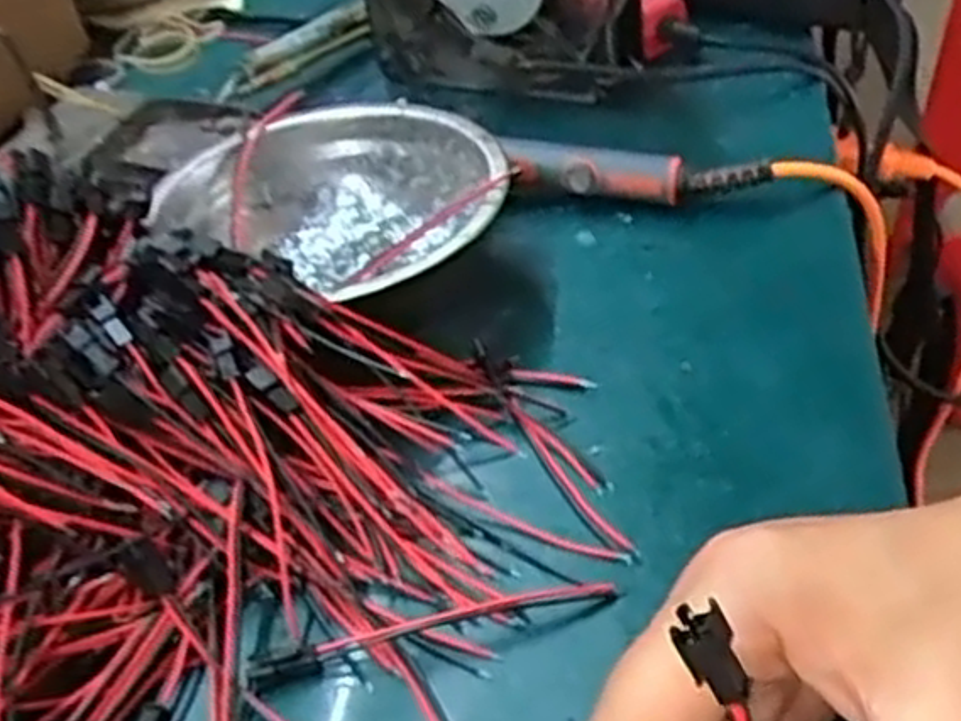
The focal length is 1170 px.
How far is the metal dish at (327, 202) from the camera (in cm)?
43.4
